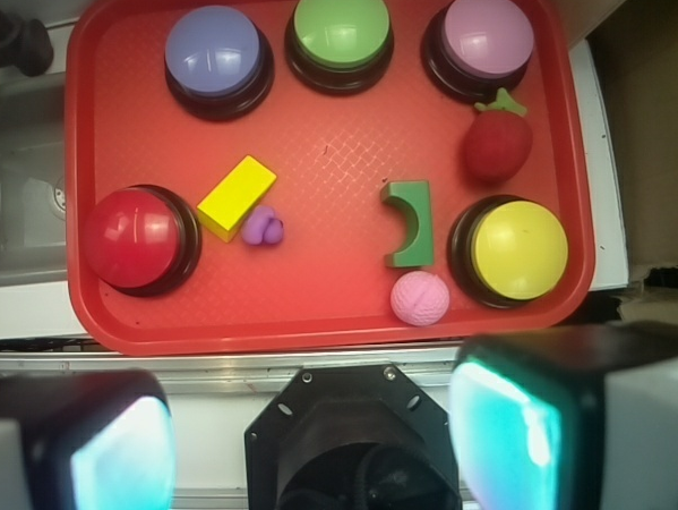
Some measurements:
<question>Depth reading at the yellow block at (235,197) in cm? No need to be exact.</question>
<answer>30 cm</answer>
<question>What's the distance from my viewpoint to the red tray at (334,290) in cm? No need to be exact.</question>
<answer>31 cm</answer>
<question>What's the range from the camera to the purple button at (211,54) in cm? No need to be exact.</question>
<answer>29 cm</answer>
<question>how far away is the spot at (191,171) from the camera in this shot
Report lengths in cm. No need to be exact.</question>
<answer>31 cm</answer>
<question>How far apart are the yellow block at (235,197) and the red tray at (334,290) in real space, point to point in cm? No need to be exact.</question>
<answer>11 cm</answer>
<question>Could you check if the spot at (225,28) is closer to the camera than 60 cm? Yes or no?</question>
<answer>yes</answer>
